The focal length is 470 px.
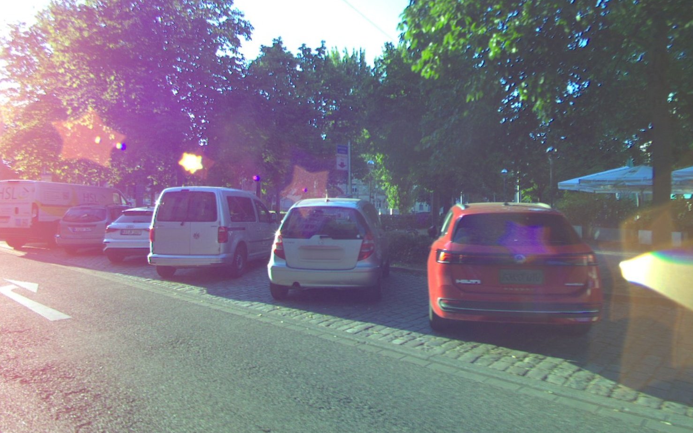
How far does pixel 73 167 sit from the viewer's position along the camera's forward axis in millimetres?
24736

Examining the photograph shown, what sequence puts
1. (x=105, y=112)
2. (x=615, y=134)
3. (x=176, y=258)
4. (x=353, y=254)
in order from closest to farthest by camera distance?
(x=353, y=254) → (x=176, y=258) → (x=615, y=134) → (x=105, y=112)

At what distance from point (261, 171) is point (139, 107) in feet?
17.9

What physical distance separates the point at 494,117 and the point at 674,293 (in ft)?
15.0

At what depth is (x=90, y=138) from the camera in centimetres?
1752

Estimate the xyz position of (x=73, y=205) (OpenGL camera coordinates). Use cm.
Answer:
(-977, 40, -1695)

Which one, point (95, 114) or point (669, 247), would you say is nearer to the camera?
point (669, 247)

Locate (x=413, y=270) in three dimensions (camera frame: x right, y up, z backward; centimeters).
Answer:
(146, -113, -1027)

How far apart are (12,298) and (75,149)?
14.5m

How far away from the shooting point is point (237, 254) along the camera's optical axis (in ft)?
30.9

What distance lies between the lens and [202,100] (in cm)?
1765

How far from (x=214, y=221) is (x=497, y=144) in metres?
6.12

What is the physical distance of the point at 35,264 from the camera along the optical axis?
13.1 meters

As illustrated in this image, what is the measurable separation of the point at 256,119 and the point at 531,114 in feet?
35.7

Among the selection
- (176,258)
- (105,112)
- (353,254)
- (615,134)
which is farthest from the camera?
(105,112)

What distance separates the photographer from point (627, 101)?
33.5ft

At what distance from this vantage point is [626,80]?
31.0 ft

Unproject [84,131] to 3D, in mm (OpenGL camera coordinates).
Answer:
(-10049, 3188, -18068)

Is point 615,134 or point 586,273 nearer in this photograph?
point 586,273

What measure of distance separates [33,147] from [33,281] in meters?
12.3

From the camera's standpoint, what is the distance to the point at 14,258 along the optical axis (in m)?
14.8

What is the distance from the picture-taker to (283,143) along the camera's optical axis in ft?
73.6
